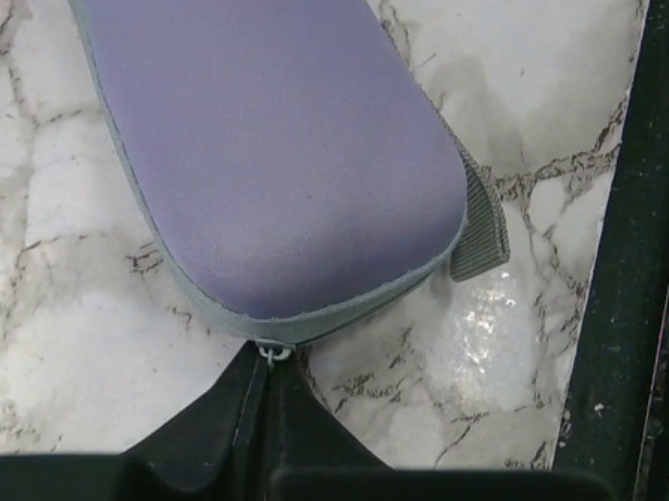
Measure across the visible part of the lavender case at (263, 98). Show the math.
Actual size ≈ 6.4 cm
Edges: (127, 173), (386, 32)
Size in pixels = √((386 − 127)² + (173 − 32)²) = 295 px
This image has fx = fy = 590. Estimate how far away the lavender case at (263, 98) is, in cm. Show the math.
Depth = focal length × actual size ÷ size in pixels = 590 × 6.4 ÷ 295 = 12.8 cm
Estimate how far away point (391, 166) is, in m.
0.117
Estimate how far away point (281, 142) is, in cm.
11.6
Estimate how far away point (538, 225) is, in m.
0.169
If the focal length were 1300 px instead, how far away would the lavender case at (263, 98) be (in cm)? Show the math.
Depth = focal length × actual size ÷ size in pixels = 1300 × 6.4 ÷ 295 = 28.2 cm
